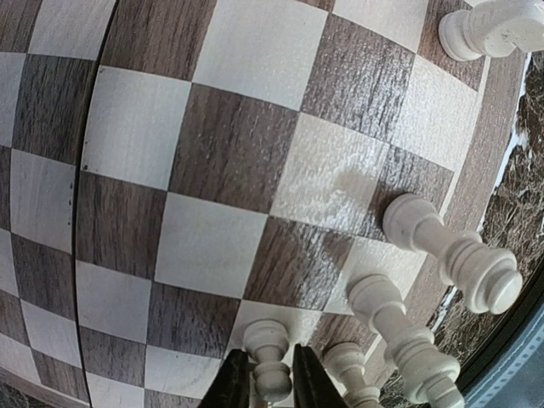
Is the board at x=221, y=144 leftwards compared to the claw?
yes

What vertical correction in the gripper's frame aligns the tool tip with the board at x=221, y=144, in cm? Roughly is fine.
up 7 cm

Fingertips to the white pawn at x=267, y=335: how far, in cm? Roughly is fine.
roughly 1 cm

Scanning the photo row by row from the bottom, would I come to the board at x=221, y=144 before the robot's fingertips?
no

